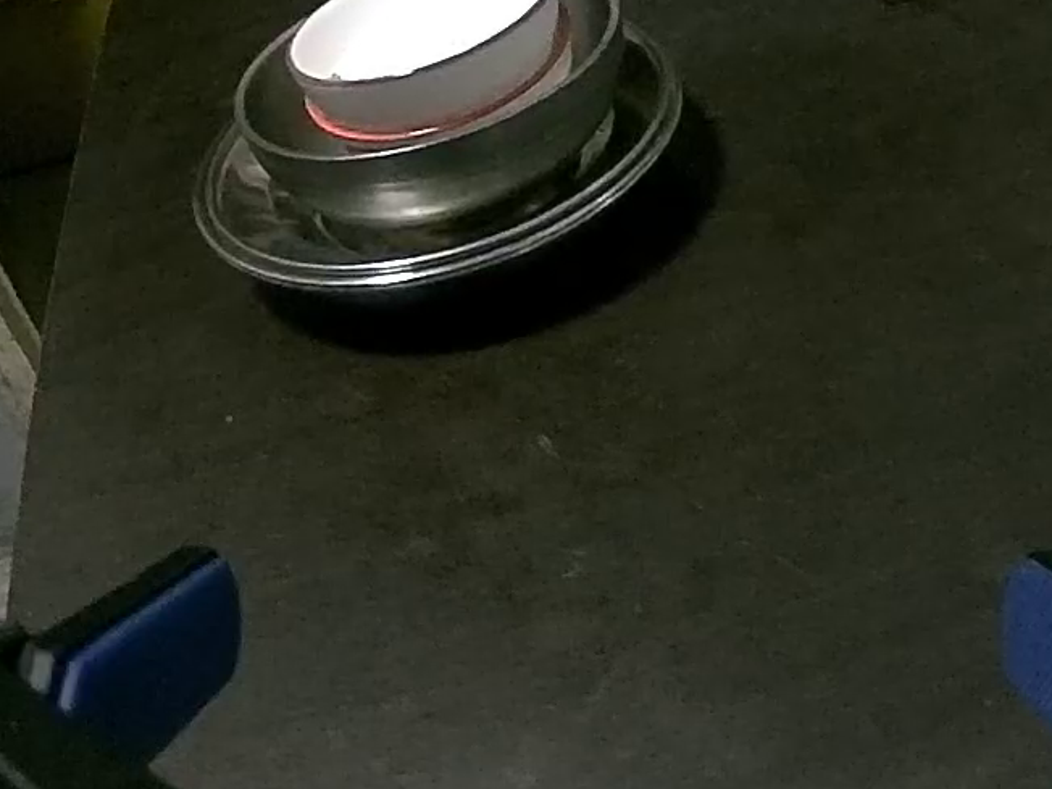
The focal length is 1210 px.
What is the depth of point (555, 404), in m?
0.34
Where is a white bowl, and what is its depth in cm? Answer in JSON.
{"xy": [431, 42], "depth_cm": 35.0}
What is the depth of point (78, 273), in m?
0.42
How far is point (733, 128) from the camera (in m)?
0.43
